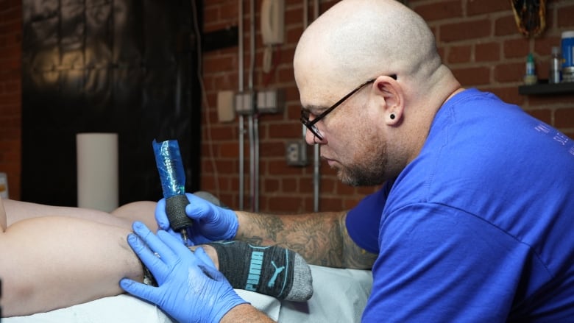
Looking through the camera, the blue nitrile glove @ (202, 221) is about 129.7 cm away.
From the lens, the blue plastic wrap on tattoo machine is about 120.7 cm away.
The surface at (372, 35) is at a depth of 110.8 cm.
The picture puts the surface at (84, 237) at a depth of 107.7 cm.
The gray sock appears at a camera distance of 116.0 cm.
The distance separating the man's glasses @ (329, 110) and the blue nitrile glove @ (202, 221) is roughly 27.8 cm.
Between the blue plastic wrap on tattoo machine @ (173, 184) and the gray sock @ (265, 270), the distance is 17.4 cm.
